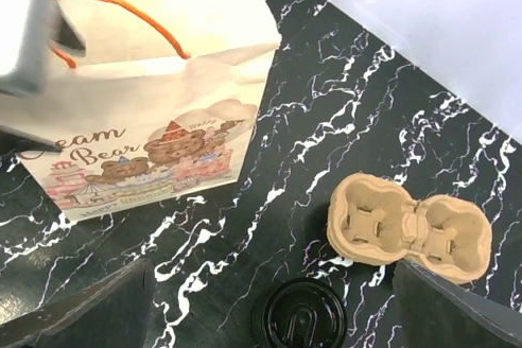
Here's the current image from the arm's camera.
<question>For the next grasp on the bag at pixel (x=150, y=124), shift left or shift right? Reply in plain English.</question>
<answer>Relative to the end effector, the bag at pixel (x=150, y=124) falls on the left.</answer>
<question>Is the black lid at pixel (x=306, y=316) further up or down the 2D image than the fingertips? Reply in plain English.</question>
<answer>The black lid at pixel (x=306, y=316) is further down in the 2D image.</answer>
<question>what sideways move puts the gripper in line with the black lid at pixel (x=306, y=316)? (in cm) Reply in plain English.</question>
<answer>I need to move sideways to line up with the black lid at pixel (x=306, y=316), and the move is 3.2 cm right.</answer>
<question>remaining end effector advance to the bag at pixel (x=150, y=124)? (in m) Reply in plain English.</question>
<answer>The remaining forward travel before the fingers are even with the bag at pixel (x=150, y=124) is 0.195 m.</answer>
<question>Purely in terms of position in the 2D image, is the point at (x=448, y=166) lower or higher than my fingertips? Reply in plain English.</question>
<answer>The point at (x=448, y=166) is higher in the 2D image.</answer>
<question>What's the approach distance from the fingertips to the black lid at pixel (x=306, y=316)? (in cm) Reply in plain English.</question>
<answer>The approach depth from the fingertips to the black lid at pixel (x=306, y=316) is about 12.0 cm.</answer>
